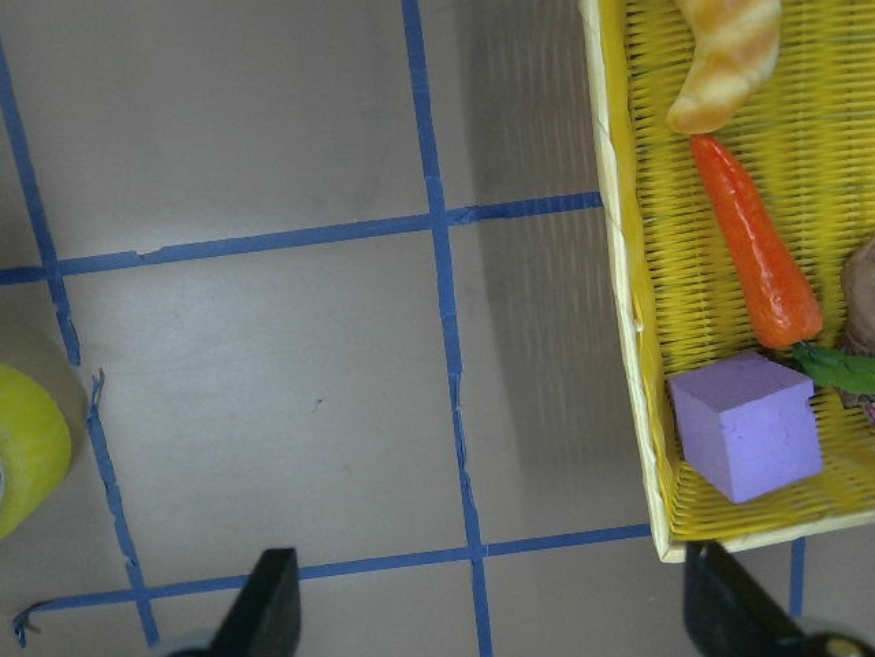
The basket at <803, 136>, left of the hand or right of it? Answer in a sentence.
That's right.

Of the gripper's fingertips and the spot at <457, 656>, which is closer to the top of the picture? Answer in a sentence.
The gripper's fingertips are closer to the top edge than the spot at <457, 656>.

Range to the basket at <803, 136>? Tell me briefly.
Looks like 388 millimeters.

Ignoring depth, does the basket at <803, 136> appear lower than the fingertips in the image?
No.

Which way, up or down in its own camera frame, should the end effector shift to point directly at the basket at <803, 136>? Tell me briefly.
Up in the wrist-cam view.

